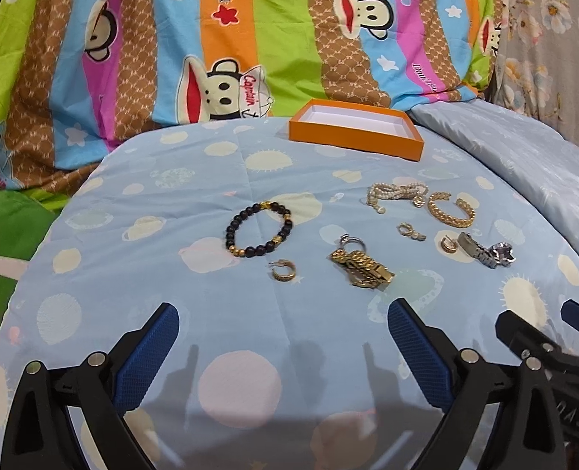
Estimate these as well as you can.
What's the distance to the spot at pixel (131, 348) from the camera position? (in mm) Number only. 71
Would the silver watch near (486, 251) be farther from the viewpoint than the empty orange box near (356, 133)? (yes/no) no
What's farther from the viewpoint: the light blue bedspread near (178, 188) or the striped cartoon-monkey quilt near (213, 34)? striped cartoon-monkey quilt
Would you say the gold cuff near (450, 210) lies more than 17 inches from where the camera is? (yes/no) no
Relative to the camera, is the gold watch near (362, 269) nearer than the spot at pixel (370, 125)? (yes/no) yes
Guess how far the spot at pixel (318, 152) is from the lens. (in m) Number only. 0.355
